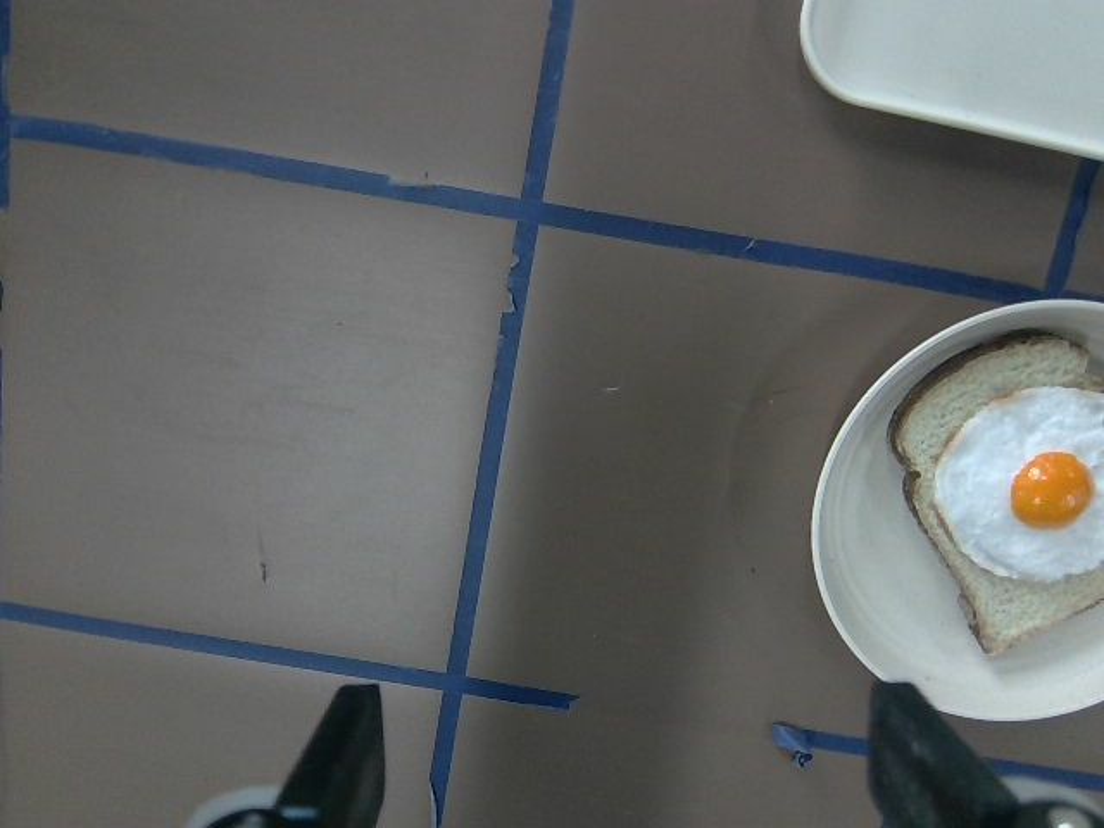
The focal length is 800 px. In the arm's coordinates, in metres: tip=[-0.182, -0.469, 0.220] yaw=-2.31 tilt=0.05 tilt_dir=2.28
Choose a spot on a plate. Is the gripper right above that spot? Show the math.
Plate: pixel (884, 578)
Spot straight below the gripper: (588, 458)
Gap right in the picture ≈ 0.142 m
Gap up in the picture ≈ -0.061 m
Picture right, in the arm's axes = (cos(yaw), sin(yaw)) = (cos(-2.31), sin(-2.31)) = (-0.674, -0.739)
Picture up, in the arm's axes = (-sin(yaw), cos(yaw)) = (0.739, -0.674)
Move = gap right × picture right + gap up × picture up = 0.142 × (-0.674, -0.739) + (-0.061) × (0.739, -0.674) = (-0.141, -0.064) m
Target = tip + move = (-0.182, -0.469) + (-0.141, -0.064) = (-0.323, -0.533) m
Length of the move = √((-0.141)² + (-0.064)²) = 0.155 m
Lined up (within 0.02 m)? 0.155 ≥ 0.02, so no
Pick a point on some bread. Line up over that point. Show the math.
Bread: pixel (1009, 611)
Spot straight below the gripper: (588, 458)
Gap right in the picture ≈ 0.197 m
Gap up in the picture ≈ -0.074 m
Picture right, in the arm's axes = (cos(yaw), sin(yaw)) = (cos(-2.31), sin(-2.31)) = (-0.674, -0.739)
Picture up, in the arm's axes = (-sin(yaw), cos(yaw)) = (0.739, -0.674)
Move = gap right × picture right + gap up × picture up = 0.197 × (-0.674, -0.739) + (-0.074) × (0.739, -0.674) = (-0.187, -0.096) m
Target = tip + move = (-0.182, -0.469) + (-0.187, -0.096) = (-0.369, -0.565) m
Length of the move = √((-0.187)² + (-0.096)²) = 0.210 m
Lined up before the move (within 0.02 m)? 0.210 ≥ 0.02, so no
